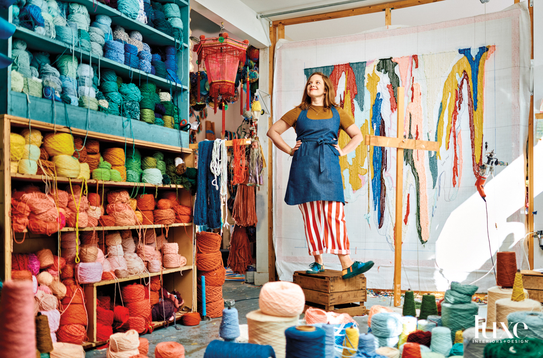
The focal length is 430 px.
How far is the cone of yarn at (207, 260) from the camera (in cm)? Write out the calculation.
Edge pixels: (196, 263), (222, 263)
Actual size ≈ 20.5 cm
Size in pixels = 222 - 196 = 26 px
Distance = focal length × actual size / size in pixels = 430 × 20.5 / 26 = 339.0 cm
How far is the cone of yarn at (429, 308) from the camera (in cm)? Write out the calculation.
Edge pixels: (426, 294), (426, 319)
Actual size ≈ 14.8 cm
Size in pixels = 319 - 294 = 25 px
Distance = focal length × actual size / size in pixels = 430 × 14.8 / 25 = 254.6 cm
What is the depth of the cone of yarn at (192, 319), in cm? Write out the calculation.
Edge pixels: (182, 318), (200, 318)
Actual size ≈ 13.1 cm
Size in pixels = 200 - 182 = 18 px
Distance = focal length × actual size / size in pixels = 430 × 13.1 / 18 = 312.9 cm
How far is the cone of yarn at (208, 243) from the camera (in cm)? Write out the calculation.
Edge pixels: (196, 242), (221, 242)
Actual size ≈ 19.0 cm
Size in pixels = 221 - 196 = 25 px
Distance = focal length × actual size / size in pixels = 430 × 19.0 / 25 = 326.8 cm
